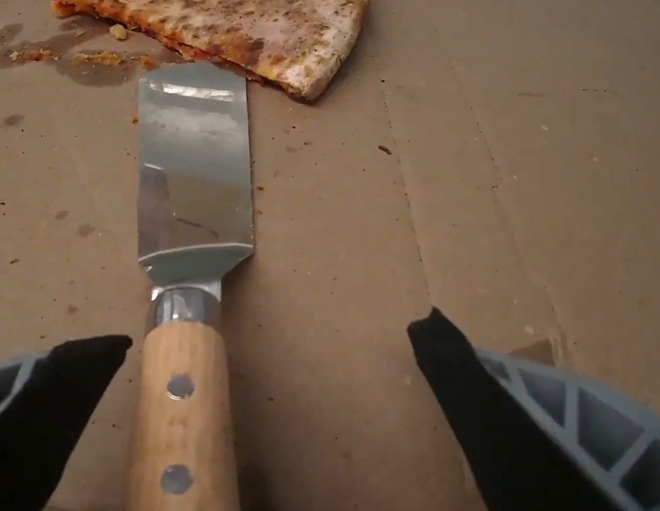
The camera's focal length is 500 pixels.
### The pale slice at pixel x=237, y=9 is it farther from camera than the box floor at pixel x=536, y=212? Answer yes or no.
Yes.

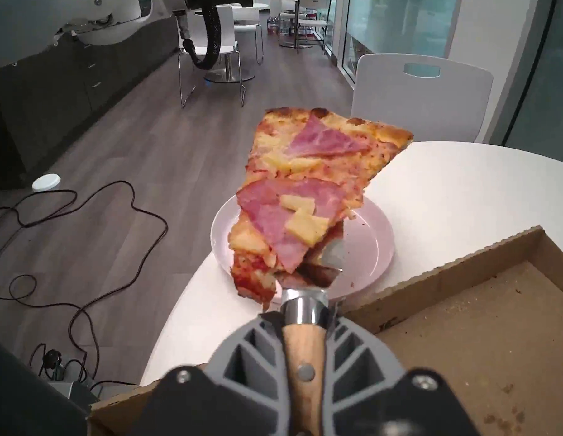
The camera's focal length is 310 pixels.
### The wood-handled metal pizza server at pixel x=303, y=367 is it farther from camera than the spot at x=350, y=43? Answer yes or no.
No.

